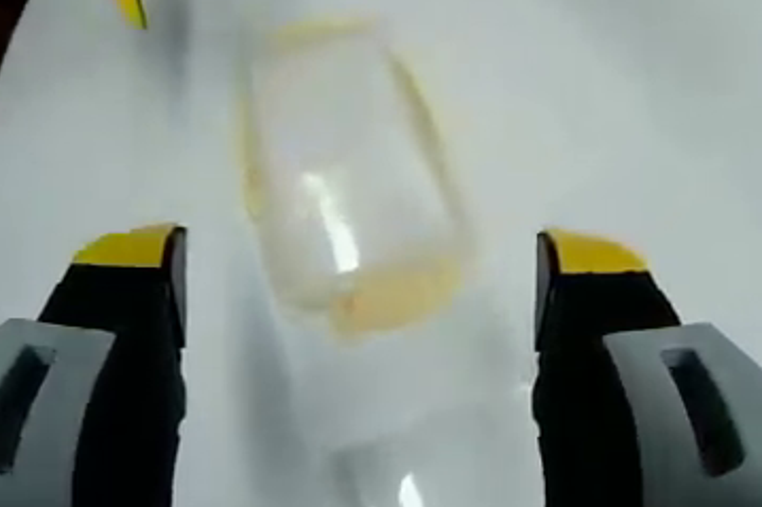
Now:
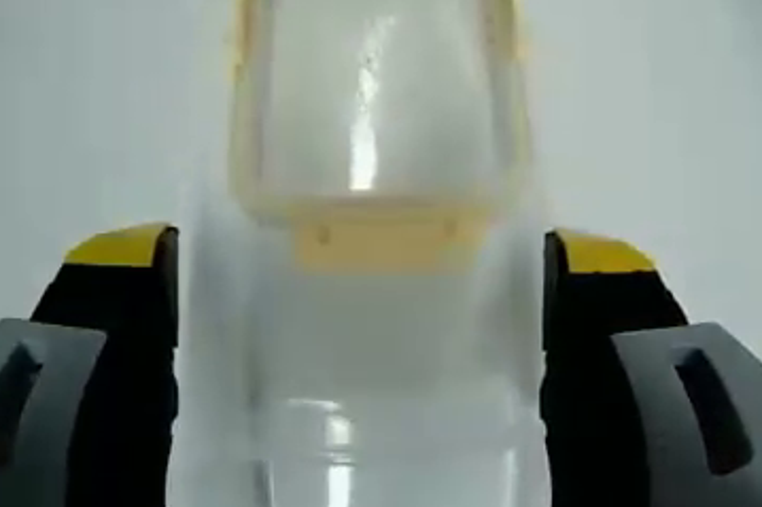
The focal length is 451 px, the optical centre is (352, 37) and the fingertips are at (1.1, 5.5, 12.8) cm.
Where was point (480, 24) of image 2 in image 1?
[418, 140]
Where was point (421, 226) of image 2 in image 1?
[419, 272]
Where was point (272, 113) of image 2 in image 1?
[289, 233]
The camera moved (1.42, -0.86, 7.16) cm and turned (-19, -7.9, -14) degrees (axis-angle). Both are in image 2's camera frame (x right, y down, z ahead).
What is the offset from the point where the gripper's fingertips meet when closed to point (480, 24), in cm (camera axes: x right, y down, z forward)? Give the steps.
Match in image 1: (418, 140)
Lens distortion: too large to triangulate
Depth by eye ≈ 18.2 cm
Right of the camera = (x - centre x) · depth / focal length = (480 - 352) · 18.2 / 451 = 5.2 cm
Down from the camera = (y - centre y) · depth / focal length = (24 - 37) · 18.2 / 451 = -0.5 cm
Offset = (right, down, depth) - fingertips = (5.2, -0.5, 18.2) - (1.1, 5.5, 12.8) = (4.1, -6.0, 5.4) cm
Between the fingers? no
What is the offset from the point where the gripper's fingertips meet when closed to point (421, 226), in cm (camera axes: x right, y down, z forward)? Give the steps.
Match in image 1: (419, 272)
Lens distortion: too large to triangulate
Depth by eye ≈ 14.8 cm
Right of the camera ≈ 2.5 cm
Down from the camera ≈ 6.7 cm
Offset = (right, down, depth) - fingertips = (2.5, 6.7, 14.8) - (1.1, 5.5, 12.8) = (1.4, 1.2, 2.0) cm
Between the fingers? no
